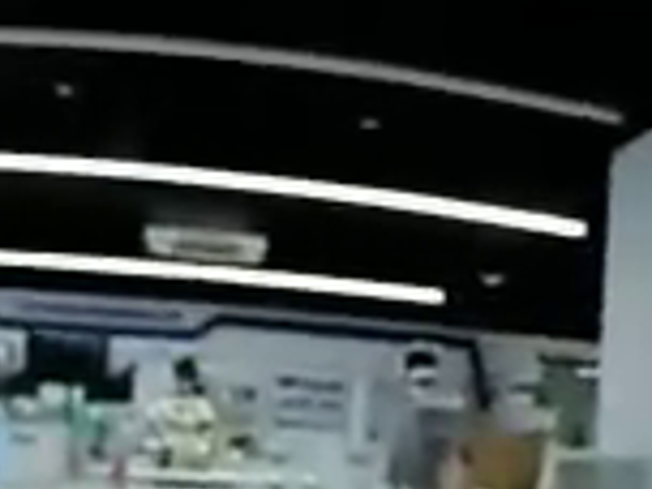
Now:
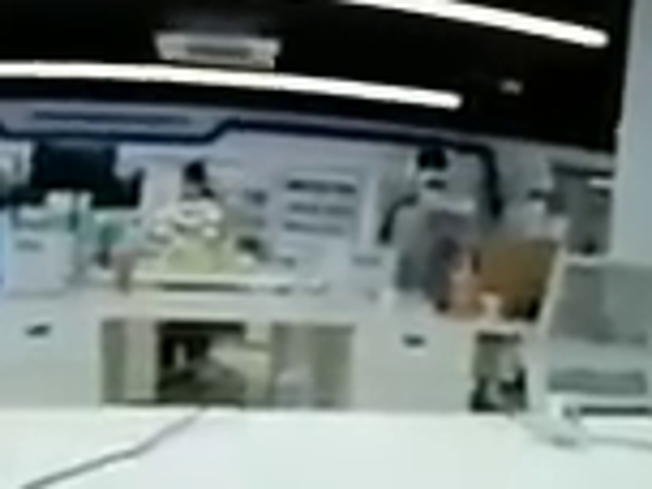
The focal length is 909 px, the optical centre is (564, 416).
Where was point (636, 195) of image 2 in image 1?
[622, 384]
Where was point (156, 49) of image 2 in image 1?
[146, 243]
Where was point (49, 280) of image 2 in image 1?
[44, 473]
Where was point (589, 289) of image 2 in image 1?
[581, 481]
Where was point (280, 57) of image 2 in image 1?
[267, 254]
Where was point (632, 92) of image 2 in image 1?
[613, 280]
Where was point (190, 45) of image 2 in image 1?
[179, 239]
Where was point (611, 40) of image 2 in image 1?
[590, 230]
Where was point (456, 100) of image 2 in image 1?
[441, 295]
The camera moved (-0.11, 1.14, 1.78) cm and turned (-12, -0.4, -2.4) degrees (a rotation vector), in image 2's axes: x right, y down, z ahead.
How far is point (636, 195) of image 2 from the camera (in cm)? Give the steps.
Match in image 1: (622, 384)
Lens distortion: small
Corrected for the turn = (622, 384) rotated by (12, 0.4, 2.4) degrees = (636, 192)
Disparity in y = 192 - 195 = -3 px, too small to triangulate
Depth ≈ 376.2 cm
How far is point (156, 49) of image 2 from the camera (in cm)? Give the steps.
Match in image 1: (146, 243)
Lens distortion: too large to triangulate
Depth ≈ 459.4 cm
